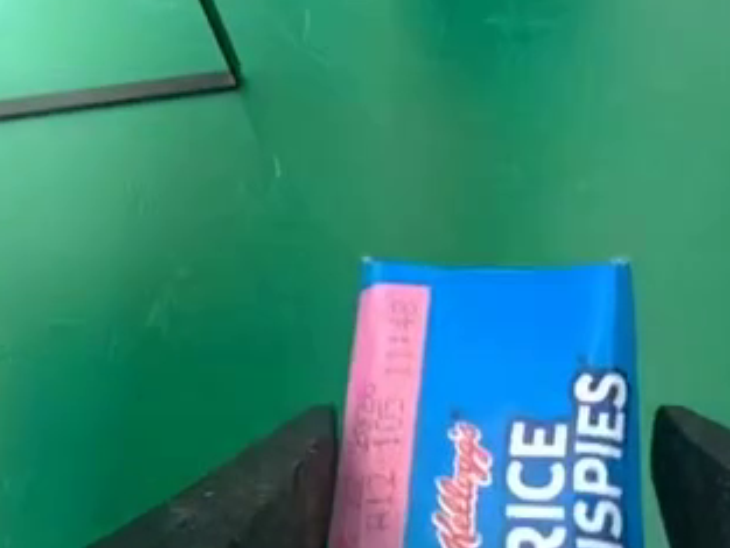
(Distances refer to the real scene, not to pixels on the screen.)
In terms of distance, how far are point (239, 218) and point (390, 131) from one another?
6.7 cm

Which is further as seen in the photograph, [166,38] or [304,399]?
[166,38]

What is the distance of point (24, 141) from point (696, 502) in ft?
1.028

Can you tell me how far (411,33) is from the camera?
32.2 cm

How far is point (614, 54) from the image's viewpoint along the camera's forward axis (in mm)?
296

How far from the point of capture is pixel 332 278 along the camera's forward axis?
0.860 feet

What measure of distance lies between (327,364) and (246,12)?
0.184 meters

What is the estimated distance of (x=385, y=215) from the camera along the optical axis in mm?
273

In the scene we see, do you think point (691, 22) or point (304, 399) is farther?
point (691, 22)

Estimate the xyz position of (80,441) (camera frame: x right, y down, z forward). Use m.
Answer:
(-0.090, 0.054, 0.247)

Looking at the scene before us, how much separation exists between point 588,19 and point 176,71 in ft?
0.576

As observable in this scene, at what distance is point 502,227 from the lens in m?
0.261

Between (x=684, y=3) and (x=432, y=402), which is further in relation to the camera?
(x=684, y=3)

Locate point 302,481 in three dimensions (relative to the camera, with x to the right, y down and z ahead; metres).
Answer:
(-0.007, 0.023, 0.085)

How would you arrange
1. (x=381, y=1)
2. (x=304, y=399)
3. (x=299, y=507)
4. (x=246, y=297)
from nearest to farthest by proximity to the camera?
1. (x=299, y=507)
2. (x=304, y=399)
3. (x=246, y=297)
4. (x=381, y=1)

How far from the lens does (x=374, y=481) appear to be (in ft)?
0.299

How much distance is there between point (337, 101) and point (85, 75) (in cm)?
11.8

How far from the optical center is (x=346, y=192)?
282mm

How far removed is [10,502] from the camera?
239 millimetres

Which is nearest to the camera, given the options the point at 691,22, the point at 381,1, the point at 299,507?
the point at 299,507

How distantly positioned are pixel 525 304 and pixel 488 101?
0.207 meters

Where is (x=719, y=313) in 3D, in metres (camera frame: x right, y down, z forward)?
(0.112, 0.012, 0.229)

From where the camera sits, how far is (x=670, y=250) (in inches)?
9.61
